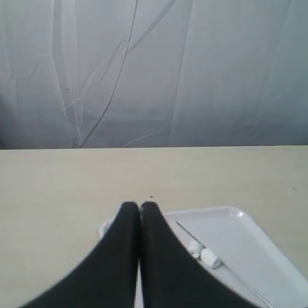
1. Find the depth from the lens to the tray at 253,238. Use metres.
0.520 metres
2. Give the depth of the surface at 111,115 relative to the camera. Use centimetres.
82.0 centimetres
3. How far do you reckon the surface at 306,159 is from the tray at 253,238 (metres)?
0.396 metres
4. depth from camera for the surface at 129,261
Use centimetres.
8.0 centimetres
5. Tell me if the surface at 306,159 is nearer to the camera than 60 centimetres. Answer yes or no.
No
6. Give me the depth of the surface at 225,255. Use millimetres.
478 millimetres
